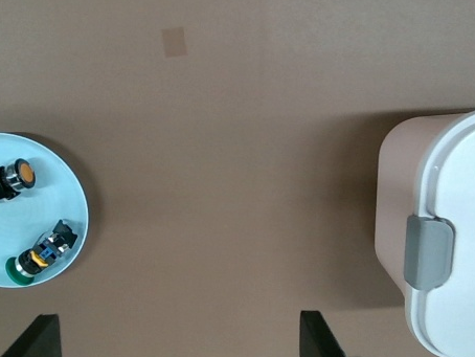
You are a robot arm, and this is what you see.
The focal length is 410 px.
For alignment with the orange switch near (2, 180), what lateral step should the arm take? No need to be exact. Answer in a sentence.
Relative to the jaws, the side-to-side position of the orange switch near (2, 180) is 21 cm left.
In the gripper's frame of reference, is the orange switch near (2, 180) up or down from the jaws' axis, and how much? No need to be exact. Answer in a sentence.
In the gripper frame, the vertical correction needed to align with the orange switch near (2, 180) is 2 cm up.
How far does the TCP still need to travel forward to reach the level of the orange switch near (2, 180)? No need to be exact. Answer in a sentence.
The forward offset of the orange switch near (2, 180) from the gripper's fingertips along the gripper's axis is 27 cm.
